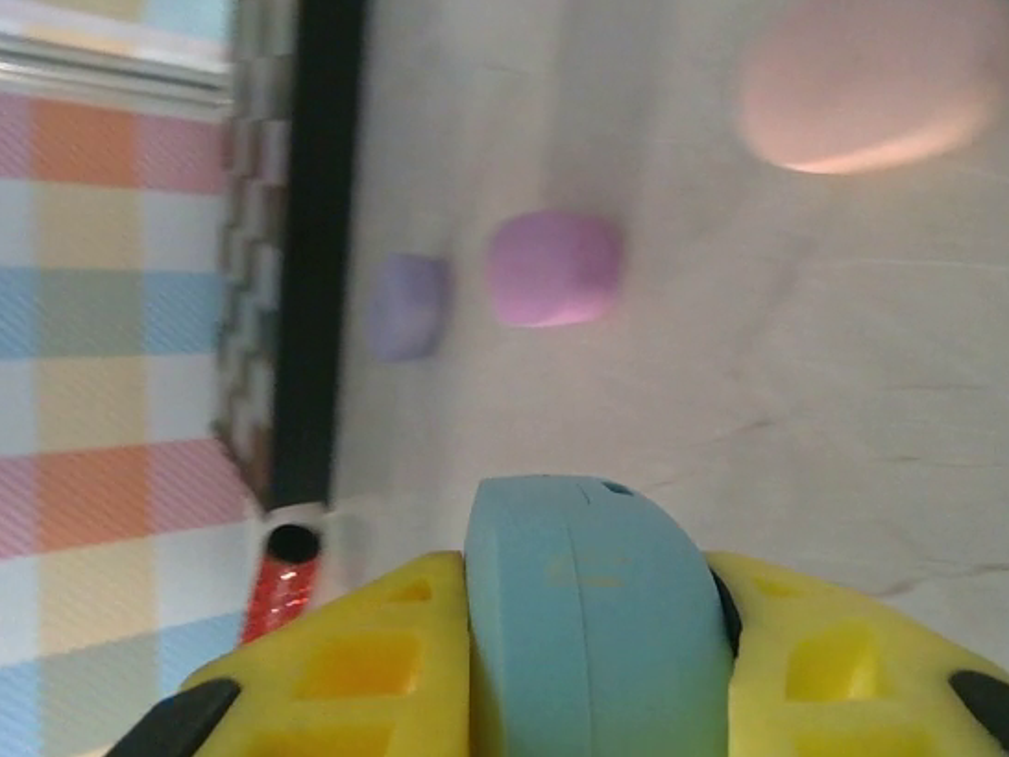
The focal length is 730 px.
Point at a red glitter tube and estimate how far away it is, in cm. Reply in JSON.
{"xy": [289, 562], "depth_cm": 49.2}
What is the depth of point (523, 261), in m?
0.256
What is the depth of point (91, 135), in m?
0.732
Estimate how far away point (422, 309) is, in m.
0.345
